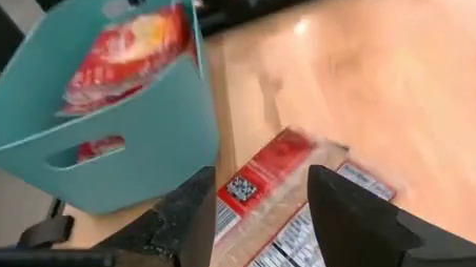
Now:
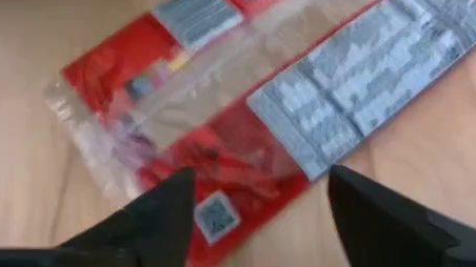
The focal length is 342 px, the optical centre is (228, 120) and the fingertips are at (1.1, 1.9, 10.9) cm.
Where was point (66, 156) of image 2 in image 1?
out of view
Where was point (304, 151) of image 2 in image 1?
out of view
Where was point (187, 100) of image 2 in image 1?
out of view
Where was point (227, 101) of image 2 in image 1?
out of view
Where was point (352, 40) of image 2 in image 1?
[301, 223]
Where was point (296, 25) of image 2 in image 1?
[269, 218]
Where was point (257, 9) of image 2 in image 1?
[247, 211]
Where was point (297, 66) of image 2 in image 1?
[272, 244]
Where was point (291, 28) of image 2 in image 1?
[266, 220]
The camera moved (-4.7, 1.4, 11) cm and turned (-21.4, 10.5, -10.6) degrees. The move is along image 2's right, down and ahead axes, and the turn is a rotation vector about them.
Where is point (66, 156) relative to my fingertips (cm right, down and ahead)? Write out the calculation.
Same point in image 1: out of view, so can't triangulate
Depth by eye ≈ 13.3 cm
Right of the camera = (x − centre x) × depth / focal length = (66 − 228) × 13.3 / 342 = -6.3 cm
Down from the camera = (y − centre y) × depth / focal length = (156 − 120) × 13.3 / 342 = 1.4 cm
From the fingertips = (right, down, depth) − fingertips = (-6.3, 1.4, 13.3) − (1.1, 1.9, 10.9) = (-7.4, -0.5, 2.4) cm
Between the fingers? no
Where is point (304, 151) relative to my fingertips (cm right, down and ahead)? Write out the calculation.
Same point in image 1: out of view, so can't triangulate
Depth by eye ≈ 11.7 cm
Right of the camera = (x − centre x) × depth / focal length = (304 − 228) × 11.7 / 342 = 2.6 cm
Down from the camera = (y − centre y) × depth / focal length = (151 − 120) × 11.7 / 342 = 1.1 cm
From the fingertips = (right, down, depth) − fingertips = (2.6, 1.1, 11.7) − (1.1, 1.9, 10.9) = (1.5, -0.8, 0.8) cm
Between the fingers? maybe
